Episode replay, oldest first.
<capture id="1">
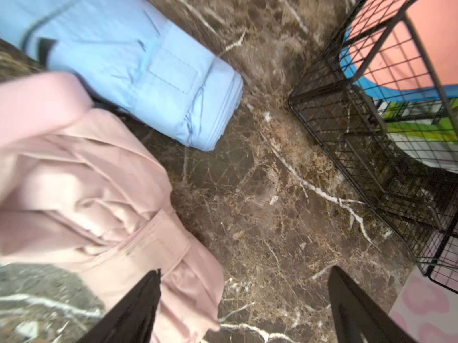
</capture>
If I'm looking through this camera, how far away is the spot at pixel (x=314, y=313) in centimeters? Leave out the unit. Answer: 24
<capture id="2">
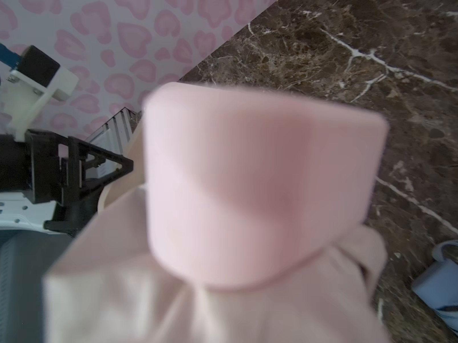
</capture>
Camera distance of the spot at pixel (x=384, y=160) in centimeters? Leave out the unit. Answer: 29
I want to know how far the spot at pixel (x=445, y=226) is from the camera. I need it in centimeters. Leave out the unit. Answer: 24
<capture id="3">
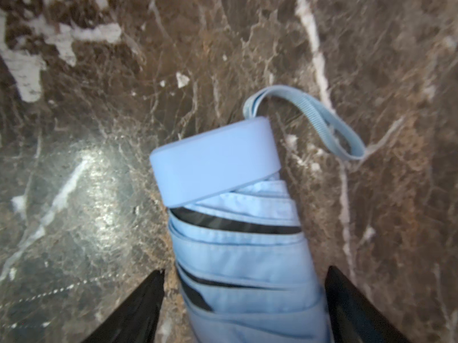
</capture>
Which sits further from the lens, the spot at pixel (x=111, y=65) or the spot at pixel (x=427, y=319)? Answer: spot at pixel (x=427, y=319)
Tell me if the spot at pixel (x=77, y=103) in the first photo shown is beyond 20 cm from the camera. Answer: no
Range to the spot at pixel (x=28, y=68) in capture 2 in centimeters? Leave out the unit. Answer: 20
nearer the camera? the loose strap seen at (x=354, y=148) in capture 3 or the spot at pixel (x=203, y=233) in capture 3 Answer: spot at pixel (x=203, y=233) in capture 3
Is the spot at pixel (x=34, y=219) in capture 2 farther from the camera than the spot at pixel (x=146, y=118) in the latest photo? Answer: yes
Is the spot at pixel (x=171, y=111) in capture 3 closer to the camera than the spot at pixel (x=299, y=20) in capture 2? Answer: yes
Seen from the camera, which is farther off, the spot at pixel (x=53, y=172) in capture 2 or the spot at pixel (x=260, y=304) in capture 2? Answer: spot at pixel (x=53, y=172) in capture 2
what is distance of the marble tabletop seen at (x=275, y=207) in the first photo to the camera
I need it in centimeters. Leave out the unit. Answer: 20
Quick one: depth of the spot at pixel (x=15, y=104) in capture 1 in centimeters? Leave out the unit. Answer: 9
